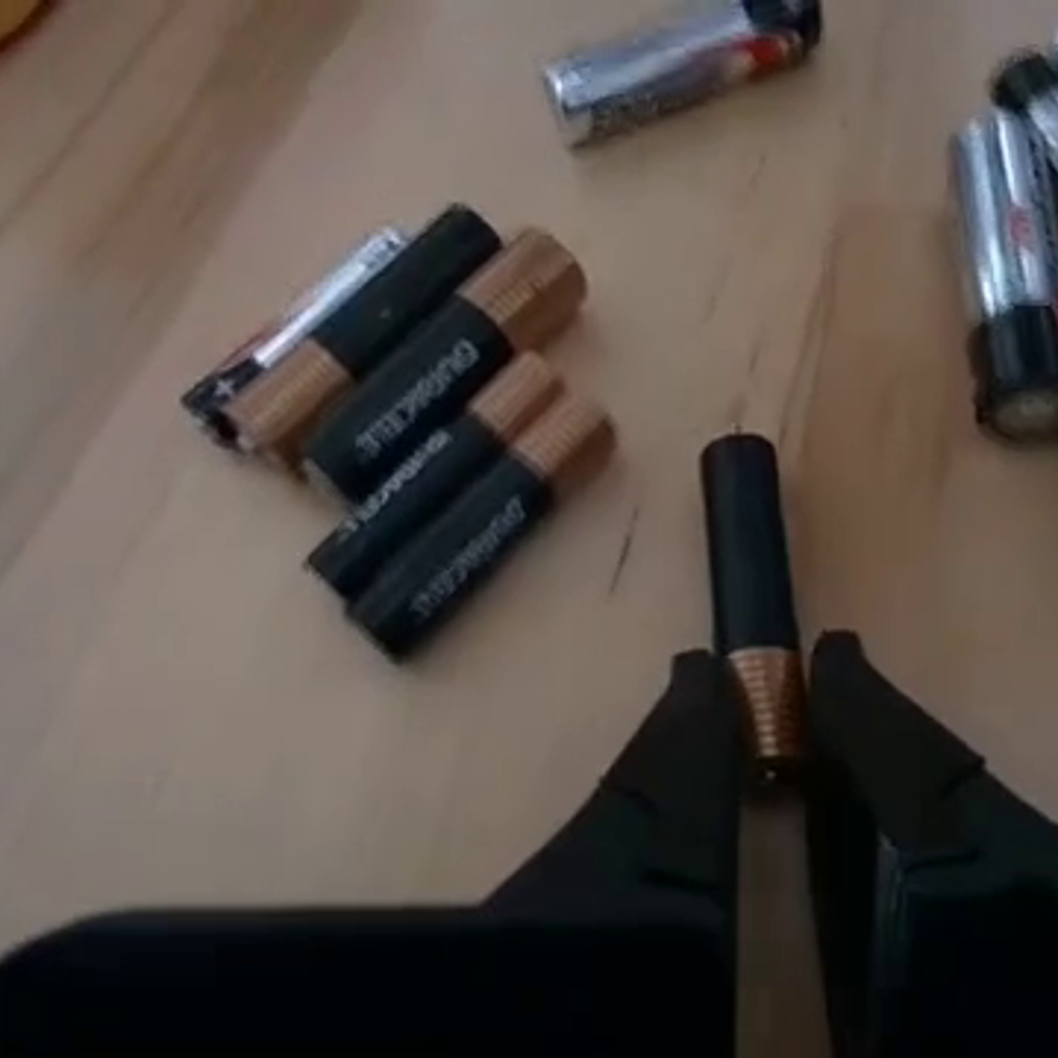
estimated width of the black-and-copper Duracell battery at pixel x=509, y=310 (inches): 0.5
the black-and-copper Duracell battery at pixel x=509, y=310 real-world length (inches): 1.9
